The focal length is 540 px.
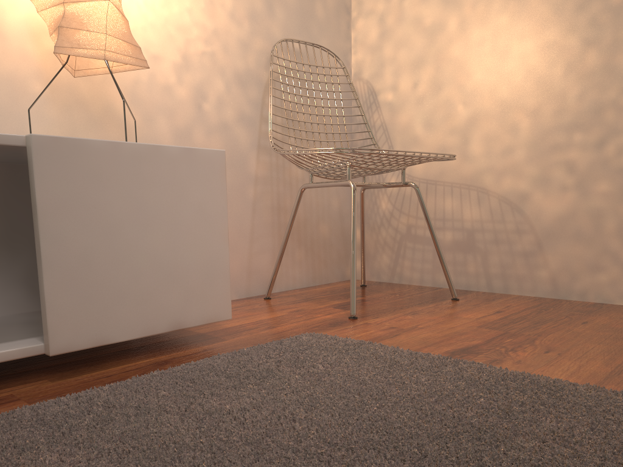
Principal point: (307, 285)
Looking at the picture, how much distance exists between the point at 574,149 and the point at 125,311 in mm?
1415

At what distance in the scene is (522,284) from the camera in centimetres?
183

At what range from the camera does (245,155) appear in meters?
1.84

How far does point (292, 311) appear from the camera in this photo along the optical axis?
1.63 m

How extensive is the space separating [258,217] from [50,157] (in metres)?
1.01

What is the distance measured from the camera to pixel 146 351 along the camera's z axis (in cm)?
119

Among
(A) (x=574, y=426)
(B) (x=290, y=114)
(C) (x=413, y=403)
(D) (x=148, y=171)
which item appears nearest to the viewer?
(A) (x=574, y=426)

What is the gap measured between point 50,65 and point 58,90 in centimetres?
6

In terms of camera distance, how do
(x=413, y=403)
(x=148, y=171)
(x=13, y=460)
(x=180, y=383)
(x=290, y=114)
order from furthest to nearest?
(x=290, y=114) → (x=148, y=171) → (x=180, y=383) → (x=413, y=403) → (x=13, y=460)

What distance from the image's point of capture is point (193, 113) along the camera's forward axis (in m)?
1.67

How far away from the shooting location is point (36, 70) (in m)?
1.33

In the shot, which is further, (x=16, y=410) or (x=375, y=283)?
(x=375, y=283)

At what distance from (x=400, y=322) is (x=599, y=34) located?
105cm

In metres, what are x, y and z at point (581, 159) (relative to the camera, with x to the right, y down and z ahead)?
(0.85, -0.39, 1.66)

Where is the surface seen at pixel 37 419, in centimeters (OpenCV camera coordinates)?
(-38, 19, 75)

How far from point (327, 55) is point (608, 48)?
0.98 m

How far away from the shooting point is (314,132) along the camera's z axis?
74.5 inches

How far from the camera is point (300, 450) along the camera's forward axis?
64 cm

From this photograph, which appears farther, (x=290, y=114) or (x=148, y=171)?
(x=290, y=114)

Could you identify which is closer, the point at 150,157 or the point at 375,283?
the point at 150,157

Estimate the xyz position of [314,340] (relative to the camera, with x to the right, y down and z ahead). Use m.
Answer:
(0.02, 0.12, 1.18)

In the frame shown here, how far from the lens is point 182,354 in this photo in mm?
1161

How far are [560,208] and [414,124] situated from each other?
633mm
